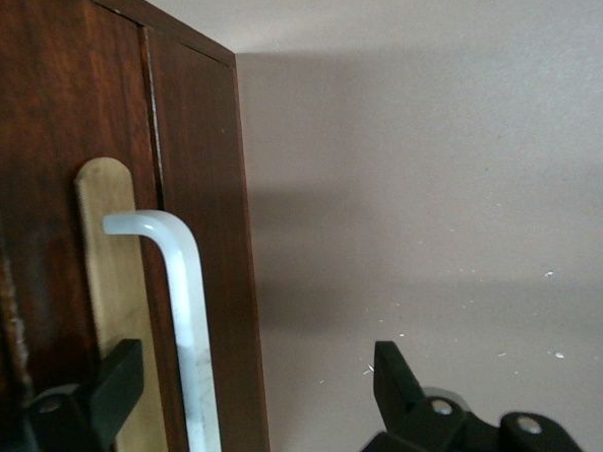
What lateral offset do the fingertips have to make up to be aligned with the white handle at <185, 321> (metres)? left 0.023 metres
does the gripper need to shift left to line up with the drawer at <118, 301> yes
